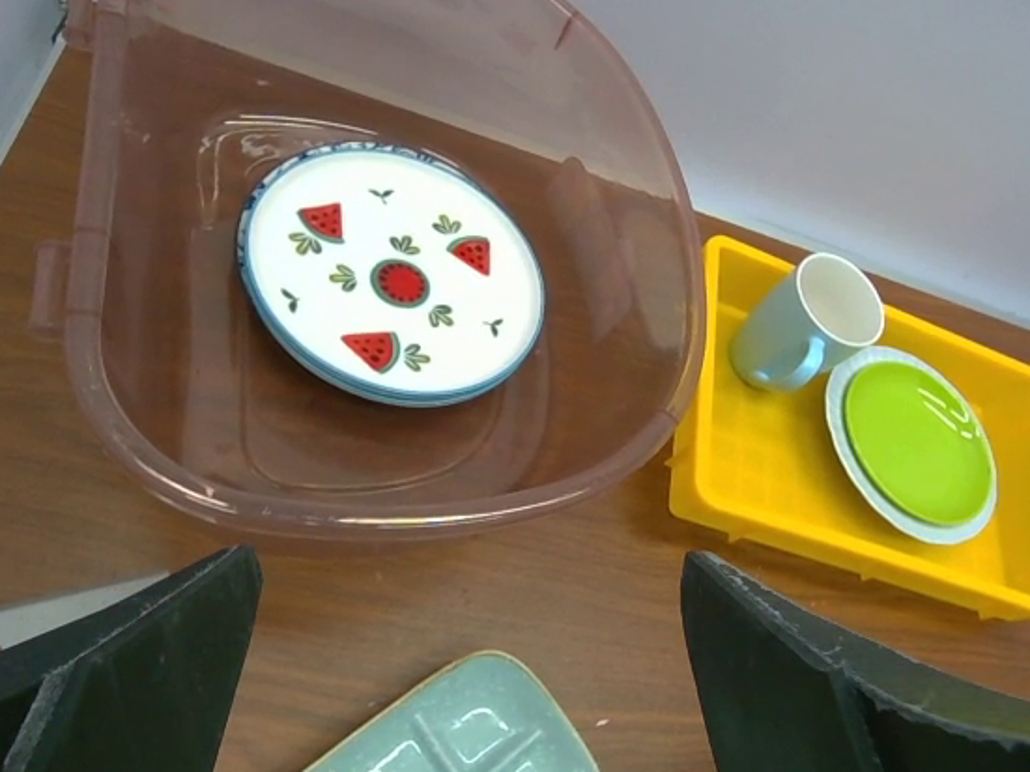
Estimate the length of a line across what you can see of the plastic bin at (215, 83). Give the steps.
True span ≈ 34.0 cm
Edge pixels: (40, 265), (698, 265)
Span in pixels = 698 − 40 = 658 px
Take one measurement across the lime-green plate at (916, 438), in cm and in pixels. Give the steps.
True span ≈ 15.2 cm
Edge pixels: (854, 377), (982, 505)
Span in pixels = √((982 − 854)² + (505 − 377)²) = 181 px
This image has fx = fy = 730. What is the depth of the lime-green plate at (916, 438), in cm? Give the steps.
Depth = focal length × true span ÷ span in pixels = 730 × 15.2 ÷ 181 = 61.3 cm
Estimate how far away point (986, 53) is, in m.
0.57
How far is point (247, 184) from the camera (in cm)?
53.8
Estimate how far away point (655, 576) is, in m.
0.53
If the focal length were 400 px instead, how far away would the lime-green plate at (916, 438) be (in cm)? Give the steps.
Depth = focal length × true span ÷ span in pixels = 400 × 15.2 ÷ 181 = 33.6 cm
